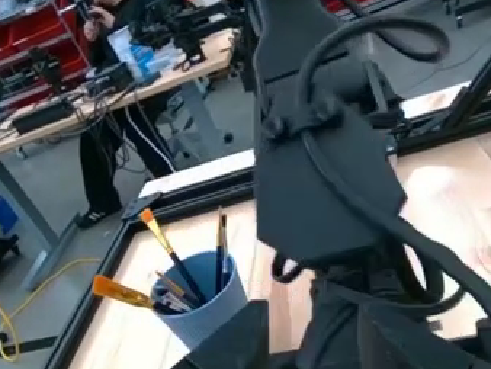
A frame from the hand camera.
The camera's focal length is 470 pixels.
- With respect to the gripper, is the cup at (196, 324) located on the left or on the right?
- left
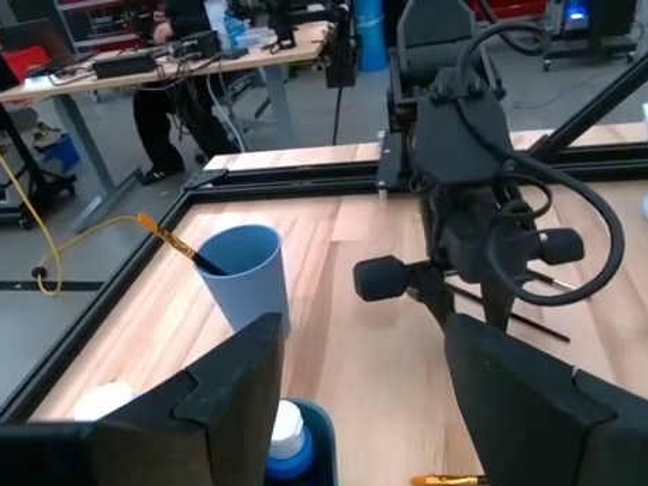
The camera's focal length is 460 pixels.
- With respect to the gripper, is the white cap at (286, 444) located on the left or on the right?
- left
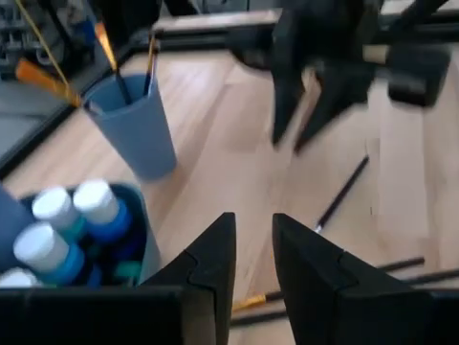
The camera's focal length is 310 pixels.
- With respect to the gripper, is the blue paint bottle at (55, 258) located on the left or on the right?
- left
